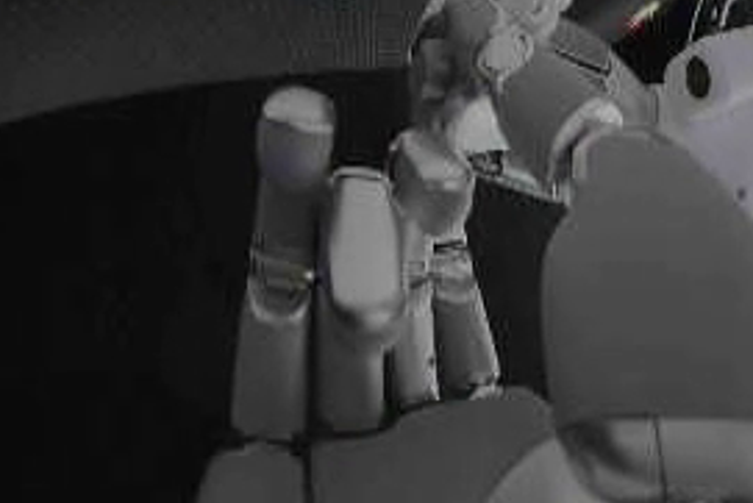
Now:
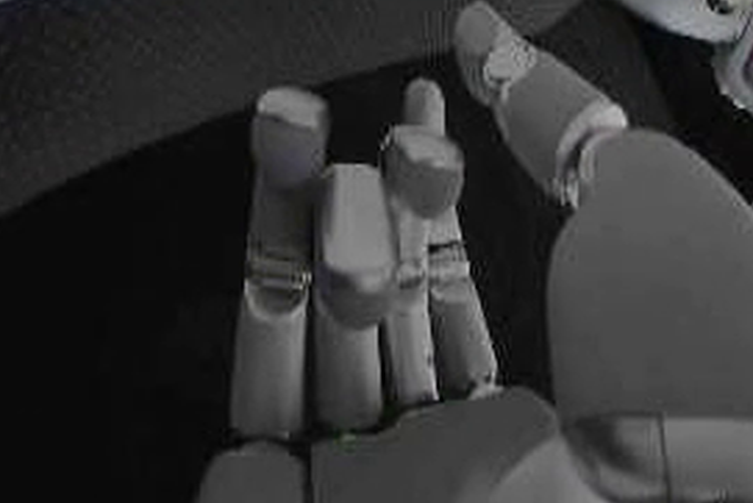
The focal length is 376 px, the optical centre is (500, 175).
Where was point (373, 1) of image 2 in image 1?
out of view
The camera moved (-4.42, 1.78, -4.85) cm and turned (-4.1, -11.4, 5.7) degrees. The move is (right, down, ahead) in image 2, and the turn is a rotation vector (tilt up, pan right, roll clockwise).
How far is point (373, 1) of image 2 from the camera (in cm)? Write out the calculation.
Match in image 1: out of view, so can't triangulate
Estimated depth: about 27.0 cm
